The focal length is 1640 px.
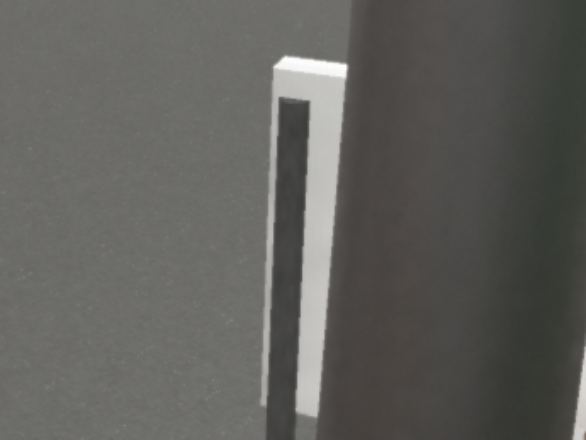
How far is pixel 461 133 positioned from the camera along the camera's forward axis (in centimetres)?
29.7

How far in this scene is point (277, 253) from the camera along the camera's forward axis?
1441 mm

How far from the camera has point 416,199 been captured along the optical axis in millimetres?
304

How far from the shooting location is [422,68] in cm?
29.7

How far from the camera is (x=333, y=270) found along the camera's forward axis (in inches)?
12.92

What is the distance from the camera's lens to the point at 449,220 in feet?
0.991

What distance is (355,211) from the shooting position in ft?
1.033

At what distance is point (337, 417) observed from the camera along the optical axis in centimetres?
32.8

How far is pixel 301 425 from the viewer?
8.190 feet
